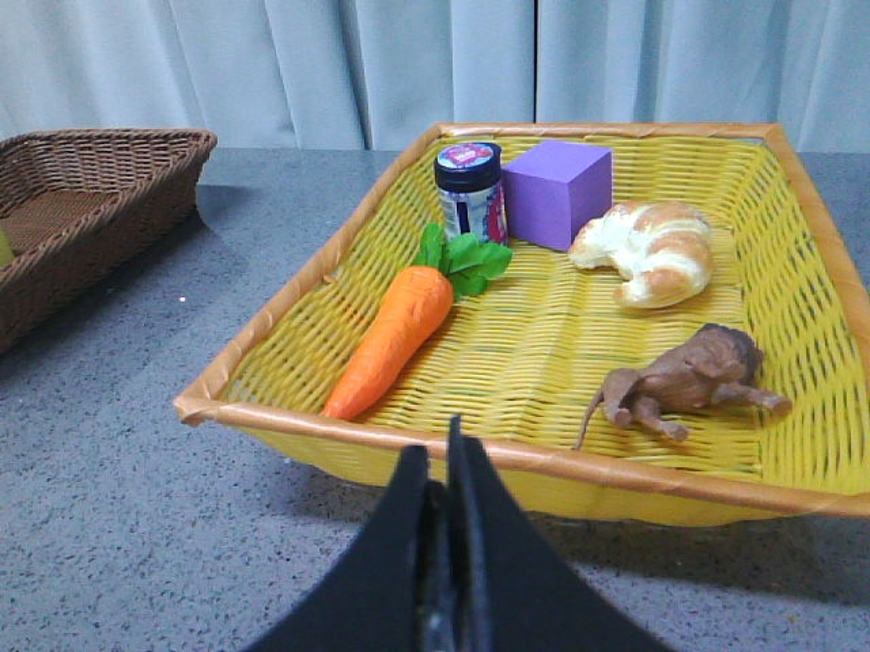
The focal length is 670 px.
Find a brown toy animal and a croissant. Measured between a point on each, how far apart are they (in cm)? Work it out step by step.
Brown toy animal: at (687, 382), depth ≈ 33.7 cm
Croissant: at (646, 250), depth ≈ 43.8 cm
Offset across the image ≈ 7.6 cm
Depth offset = 43.8 - 33.7 = 10.1 cm
Straight-line distance = √(offset across the image² + depth offset²) = √(7.6² + 10.1²) = 12.6 cm
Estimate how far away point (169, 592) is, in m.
0.297
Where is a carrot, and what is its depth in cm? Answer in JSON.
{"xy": [396, 328], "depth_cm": 39.0}
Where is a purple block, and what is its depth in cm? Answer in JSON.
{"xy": [556, 194], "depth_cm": 48.6}
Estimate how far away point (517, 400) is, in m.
0.373
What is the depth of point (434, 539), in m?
0.090
